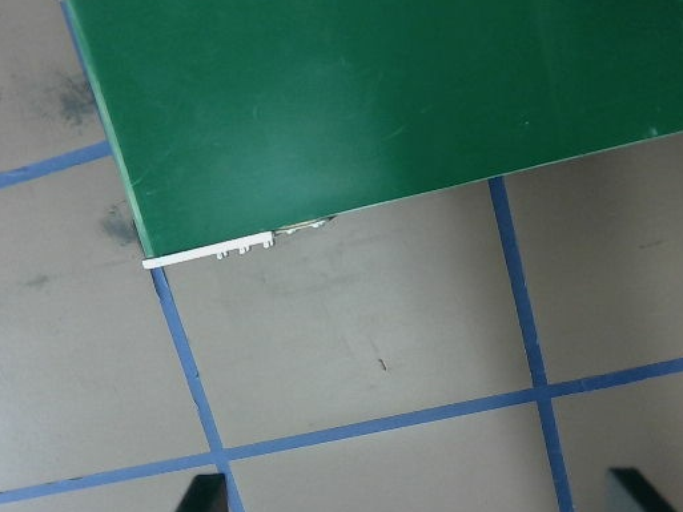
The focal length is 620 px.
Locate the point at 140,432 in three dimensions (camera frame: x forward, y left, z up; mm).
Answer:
(470, 151, -134)

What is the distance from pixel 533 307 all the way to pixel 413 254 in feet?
0.290

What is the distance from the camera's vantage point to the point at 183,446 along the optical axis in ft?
1.534

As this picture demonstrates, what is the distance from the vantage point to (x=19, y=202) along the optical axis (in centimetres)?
44.3

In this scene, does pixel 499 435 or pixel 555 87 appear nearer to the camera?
pixel 555 87

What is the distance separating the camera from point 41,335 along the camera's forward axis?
1.519 feet

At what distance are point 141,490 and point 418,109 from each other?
359mm

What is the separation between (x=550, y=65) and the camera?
12.20 inches

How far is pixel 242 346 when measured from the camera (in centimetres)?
44.4

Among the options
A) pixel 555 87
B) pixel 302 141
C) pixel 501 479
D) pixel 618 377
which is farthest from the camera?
pixel 501 479

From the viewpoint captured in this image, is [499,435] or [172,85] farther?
[499,435]

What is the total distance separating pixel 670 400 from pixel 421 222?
210mm

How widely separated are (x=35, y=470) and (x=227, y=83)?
0.351 m

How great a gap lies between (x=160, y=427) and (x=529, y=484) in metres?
0.275

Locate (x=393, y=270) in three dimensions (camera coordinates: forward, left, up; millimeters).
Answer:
(418, -35, -10)

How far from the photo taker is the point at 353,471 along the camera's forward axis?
1.488ft

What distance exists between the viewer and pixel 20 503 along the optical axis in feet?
1.633

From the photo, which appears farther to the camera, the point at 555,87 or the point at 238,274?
the point at 238,274

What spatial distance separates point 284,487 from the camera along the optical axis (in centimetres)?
46.4

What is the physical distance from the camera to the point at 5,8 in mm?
415

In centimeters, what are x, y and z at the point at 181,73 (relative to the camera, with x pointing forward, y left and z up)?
(33.7, 8.6, 9.9)

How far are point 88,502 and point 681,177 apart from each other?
1.610 ft

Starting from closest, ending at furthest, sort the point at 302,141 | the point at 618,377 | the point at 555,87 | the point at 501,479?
the point at 555,87 < the point at 302,141 < the point at 618,377 < the point at 501,479
